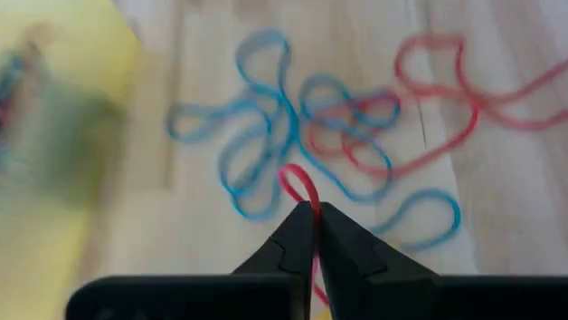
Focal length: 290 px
Q1. Estimate the true distance between pixel [17, 144] and pixel [337, 14]. Measure in inches.
A1. 8.4 inches

Q2. Estimate the true distance between pixel [333, 295] and pixel [36, 281]. Measure in inches.
A2. 7.5 inches

Q3. Estimate the true distance between pixel [112, 254] and pixel [109, 67]. Measure in inches.
A3. 5.2 inches

